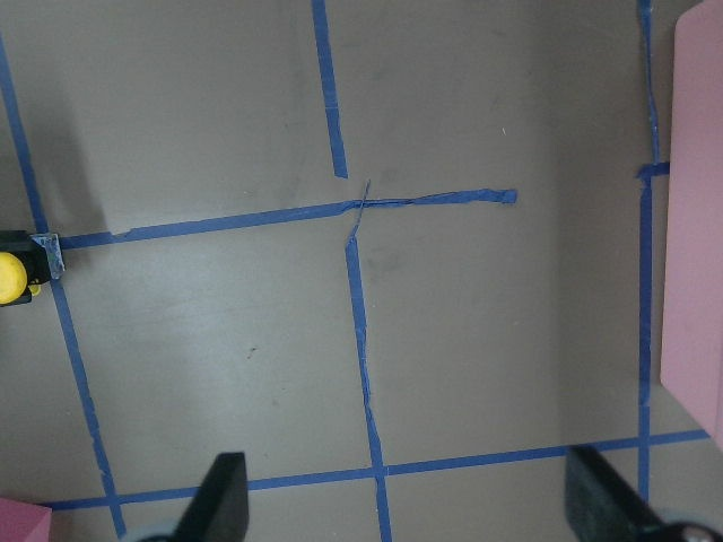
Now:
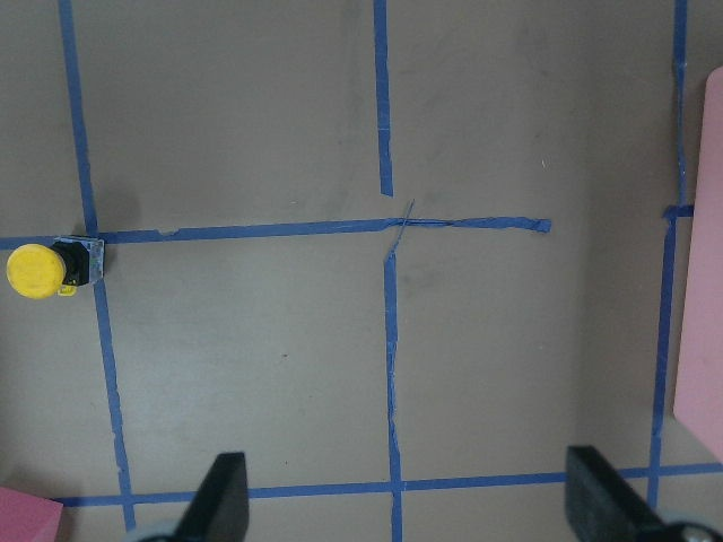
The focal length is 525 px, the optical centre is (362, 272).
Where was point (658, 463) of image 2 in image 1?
[647, 433]
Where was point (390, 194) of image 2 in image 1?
[344, 176]
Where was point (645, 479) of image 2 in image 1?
[635, 449]
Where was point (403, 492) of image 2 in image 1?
[387, 477]
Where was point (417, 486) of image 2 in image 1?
[400, 470]
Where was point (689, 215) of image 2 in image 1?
[665, 173]
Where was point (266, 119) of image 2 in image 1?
[207, 107]
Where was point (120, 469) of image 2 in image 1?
[102, 471]
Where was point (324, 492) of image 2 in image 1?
[307, 482]
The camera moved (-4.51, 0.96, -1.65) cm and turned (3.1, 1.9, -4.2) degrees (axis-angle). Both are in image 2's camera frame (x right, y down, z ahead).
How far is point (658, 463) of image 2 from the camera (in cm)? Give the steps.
In image 1: (647, 433)
Lens distortion: small
Without the rotation = (647, 433) rotated by (-3.1, -1.9, 4.2) degrees = (617, 482)
Shift in x = 617 - 658 = -41 px
Pixels from centre = 617 - 362 = 255 px
Depth = (focal length * move right - pixels from centre * move ahead) / shift = (525 * (-4.51) - 255 * (-1.65)) / (-41) = (-2367.75 - (-420.75)) / (-41) = -1947 / (-41) = 47.5 cm
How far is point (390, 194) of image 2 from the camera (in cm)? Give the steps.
In image 1: (344, 176)
Lens distortion: small
Without the rotation = (344, 176) rotated by (-3.1, -1.9, 4.2) degrees = (333, 203)
Shift in x = 333 - 390 = -57 px
Pixels from centre = 333 - 362 = -29 px
Depth = (focal length * move right - pixels from centre * move ahead) / shift = (525 * (-4.51) - (-29) * (-1.65)) / (-57) = (-2367.75 - 47.85) / (-57) = -2415.6 / (-57) = 42.4 cm
